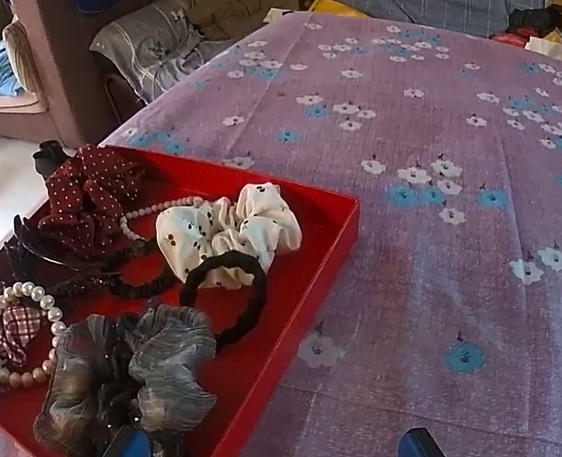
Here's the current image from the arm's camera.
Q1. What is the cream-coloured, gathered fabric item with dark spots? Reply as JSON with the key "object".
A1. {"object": "scrunchie"}

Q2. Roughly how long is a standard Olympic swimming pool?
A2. About 50 metres

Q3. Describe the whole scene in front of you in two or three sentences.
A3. A red tray holding scrunchies, hair ties and other accessories rests on a purple cloth printed with white and blue flowers. The cloth covers a wide flat surface that stretches away from you. Behind it are some draped fabrics and other household clutter.

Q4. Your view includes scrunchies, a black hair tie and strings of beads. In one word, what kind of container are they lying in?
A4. Tray

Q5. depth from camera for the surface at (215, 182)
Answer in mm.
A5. 341

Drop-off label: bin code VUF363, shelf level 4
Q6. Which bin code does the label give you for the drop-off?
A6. Bin code VUF363

